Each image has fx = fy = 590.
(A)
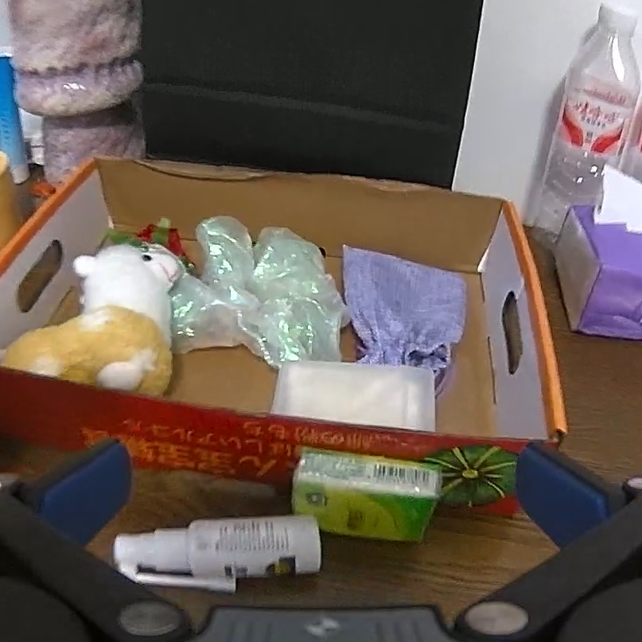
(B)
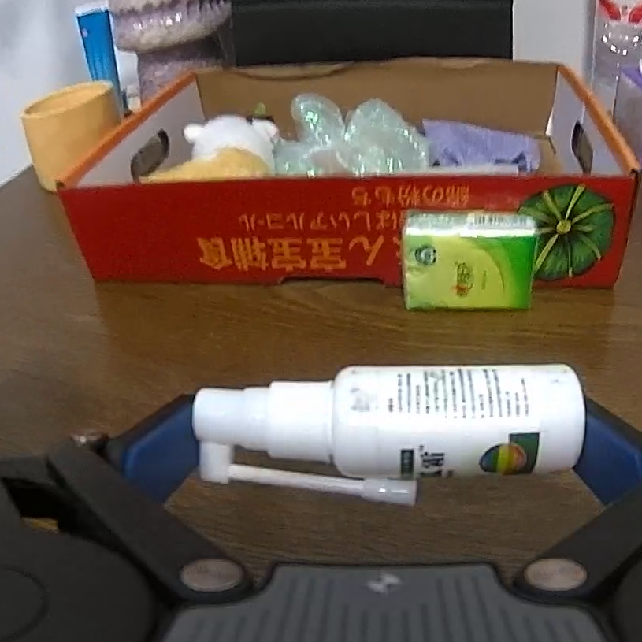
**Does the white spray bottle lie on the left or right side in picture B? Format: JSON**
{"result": "right"}

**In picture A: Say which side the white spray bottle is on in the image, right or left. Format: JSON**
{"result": "left"}

